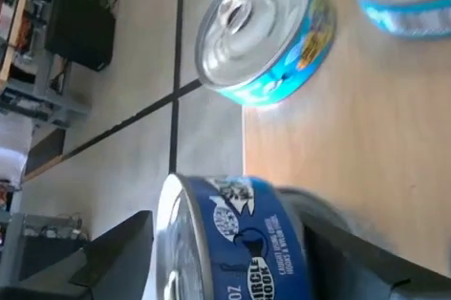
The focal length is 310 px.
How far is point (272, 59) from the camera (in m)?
0.162
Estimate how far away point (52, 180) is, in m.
3.665
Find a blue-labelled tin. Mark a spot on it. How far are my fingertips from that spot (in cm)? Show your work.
Where the fingertips would meet: at (224, 225), depth ≈ 11.0 cm
Blue-labelled tin: at (265, 39), depth ≈ 16.7 cm
Forward = object depth − fingertip depth = 16.7 − 11.0 = 5.7 cm
Right of the fingertips ≈ 2.7 cm
Down from the fingertips ≈ -9.1 cm
Total distance = √(forward² + right² + down²) = √(5.7² + 2.7² + (-9.1)²) = 11.1 cm
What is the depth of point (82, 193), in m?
2.923
